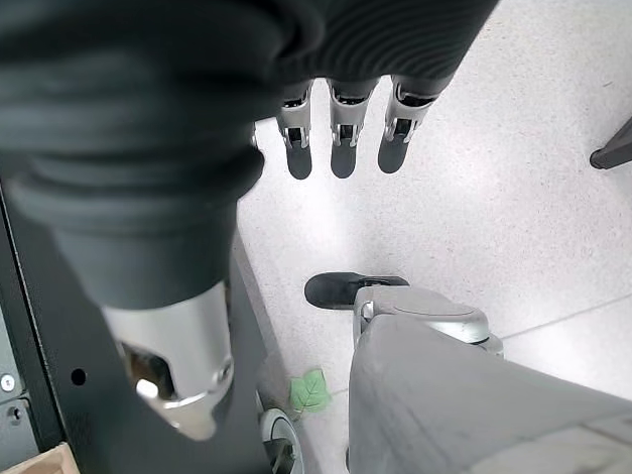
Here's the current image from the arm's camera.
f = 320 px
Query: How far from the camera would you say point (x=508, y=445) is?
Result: 8.1 cm
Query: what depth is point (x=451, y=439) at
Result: 9.4 cm
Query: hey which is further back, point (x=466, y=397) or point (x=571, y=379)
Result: point (x=571, y=379)
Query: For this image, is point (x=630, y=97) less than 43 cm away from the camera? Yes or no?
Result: no
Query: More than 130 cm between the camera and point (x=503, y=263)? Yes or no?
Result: no
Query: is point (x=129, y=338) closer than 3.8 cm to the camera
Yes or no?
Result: no
